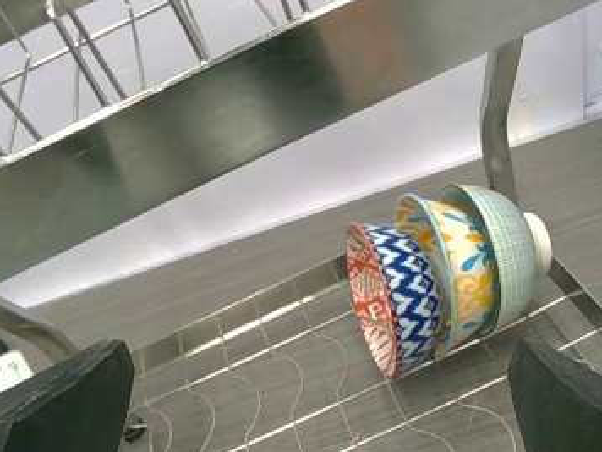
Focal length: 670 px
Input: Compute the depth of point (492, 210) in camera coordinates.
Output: I'd say 44.1 centimetres.
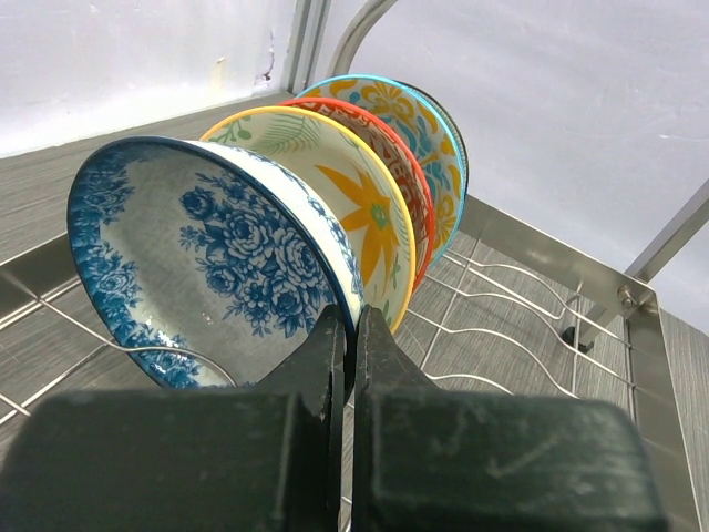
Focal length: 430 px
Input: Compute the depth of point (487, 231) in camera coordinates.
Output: I'd say 34.1 centimetres.
